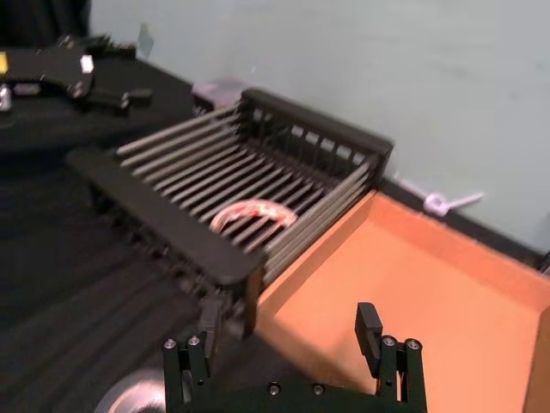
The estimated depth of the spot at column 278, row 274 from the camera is 0.28 m.
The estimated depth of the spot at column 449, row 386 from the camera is 0.26 m.
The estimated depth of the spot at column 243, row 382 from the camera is 0.25 m.
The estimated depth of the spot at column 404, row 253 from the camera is 0.36 m.
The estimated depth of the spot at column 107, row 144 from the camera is 0.49 m.
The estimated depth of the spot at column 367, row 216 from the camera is 0.40 m.
